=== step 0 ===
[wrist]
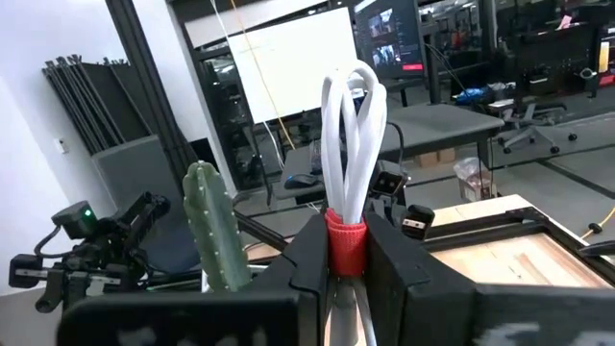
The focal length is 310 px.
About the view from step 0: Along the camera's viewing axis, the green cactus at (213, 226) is 1.4 ft out.
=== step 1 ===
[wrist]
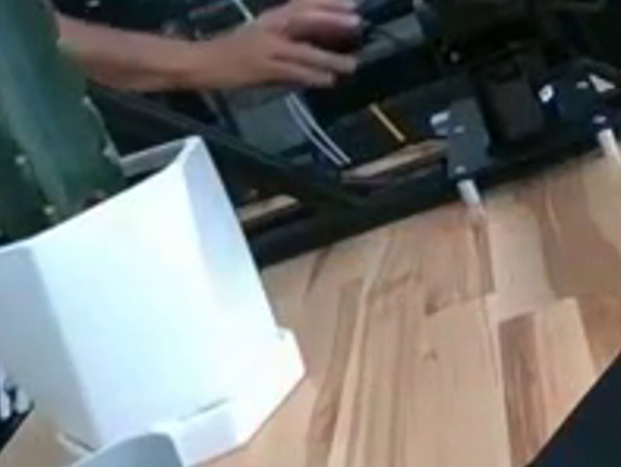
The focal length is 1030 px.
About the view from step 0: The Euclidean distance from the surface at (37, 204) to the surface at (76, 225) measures 8.6 ft.
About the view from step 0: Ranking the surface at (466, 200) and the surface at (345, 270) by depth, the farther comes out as the surface at (466, 200).
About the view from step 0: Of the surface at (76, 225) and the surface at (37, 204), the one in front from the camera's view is the surface at (76, 225).
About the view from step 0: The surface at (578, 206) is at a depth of 7.2 ft.
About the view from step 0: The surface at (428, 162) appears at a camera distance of 11.3 ft.
